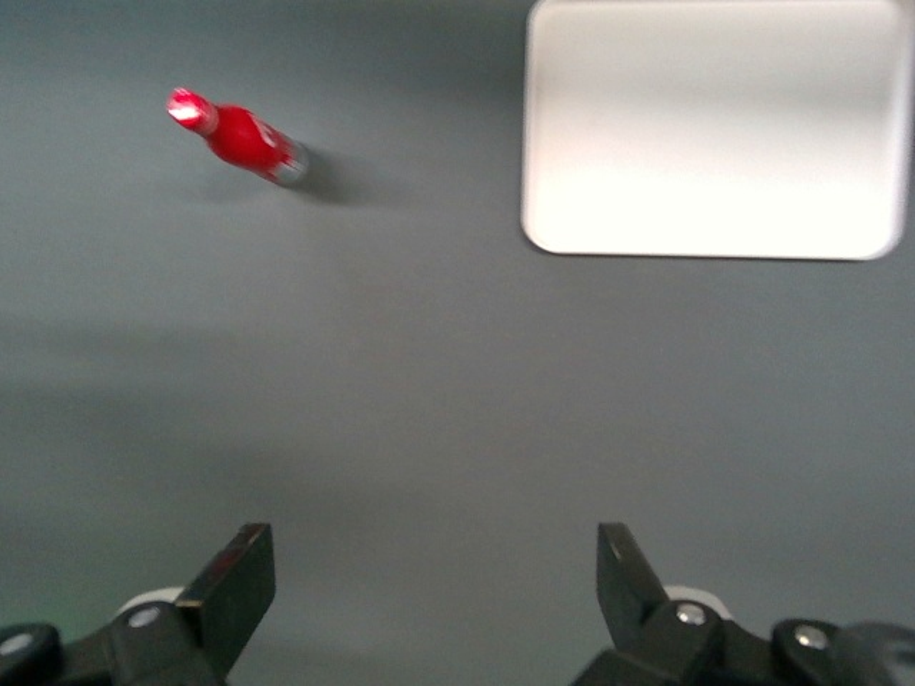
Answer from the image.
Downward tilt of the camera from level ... 83 degrees
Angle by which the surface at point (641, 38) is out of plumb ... 90 degrees
